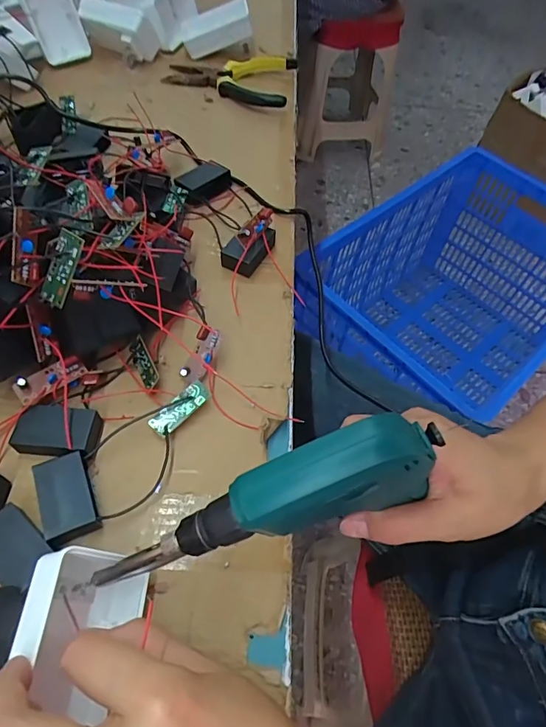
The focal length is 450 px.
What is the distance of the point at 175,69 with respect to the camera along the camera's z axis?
1.813 feet

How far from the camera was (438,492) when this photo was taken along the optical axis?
25.5cm

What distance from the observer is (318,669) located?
744 mm

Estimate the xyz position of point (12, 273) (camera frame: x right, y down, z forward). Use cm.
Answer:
(-15.4, -5.3, 26.8)

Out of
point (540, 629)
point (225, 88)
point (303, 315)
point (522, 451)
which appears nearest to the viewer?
point (522, 451)

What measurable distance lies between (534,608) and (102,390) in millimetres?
349

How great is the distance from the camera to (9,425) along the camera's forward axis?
304 mm

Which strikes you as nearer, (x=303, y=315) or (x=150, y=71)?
(x=150, y=71)

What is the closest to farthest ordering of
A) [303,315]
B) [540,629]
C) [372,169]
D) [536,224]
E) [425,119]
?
1. [540,629]
2. [303,315]
3. [536,224]
4. [372,169]
5. [425,119]

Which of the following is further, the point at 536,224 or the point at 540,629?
the point at 536,224

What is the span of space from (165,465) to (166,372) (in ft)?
0.239

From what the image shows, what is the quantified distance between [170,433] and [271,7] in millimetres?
702

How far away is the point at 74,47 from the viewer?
0.562 metres

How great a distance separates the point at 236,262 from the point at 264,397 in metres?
0.126

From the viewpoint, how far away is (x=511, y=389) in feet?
2.565

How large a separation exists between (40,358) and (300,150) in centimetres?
152.4

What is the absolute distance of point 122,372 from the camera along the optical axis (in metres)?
0.333

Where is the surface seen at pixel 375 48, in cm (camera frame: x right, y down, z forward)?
(33.2, -101.8, 146.2)

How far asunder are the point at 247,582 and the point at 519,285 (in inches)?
49.79

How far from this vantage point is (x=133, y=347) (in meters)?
0.341

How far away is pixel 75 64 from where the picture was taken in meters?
0.572

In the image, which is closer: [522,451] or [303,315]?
[522,451]

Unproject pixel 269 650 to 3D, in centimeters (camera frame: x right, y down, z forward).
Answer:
(-0.2, 15.8, 24.9)
